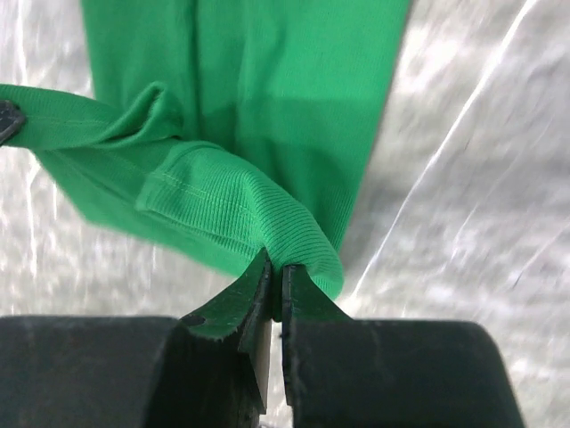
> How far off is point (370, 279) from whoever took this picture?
9.0in
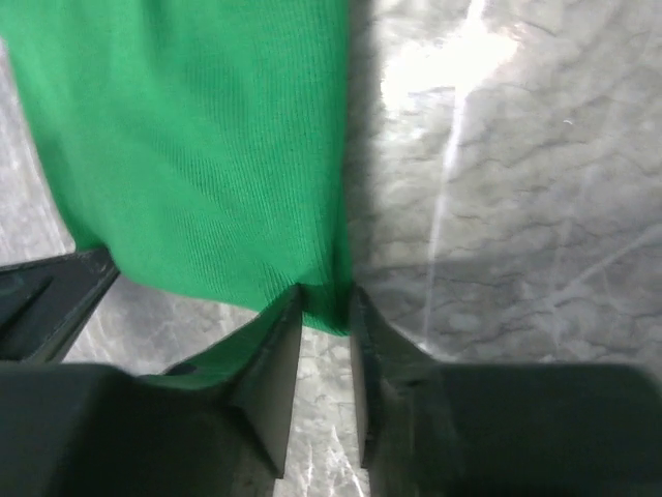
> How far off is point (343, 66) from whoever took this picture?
4.6in
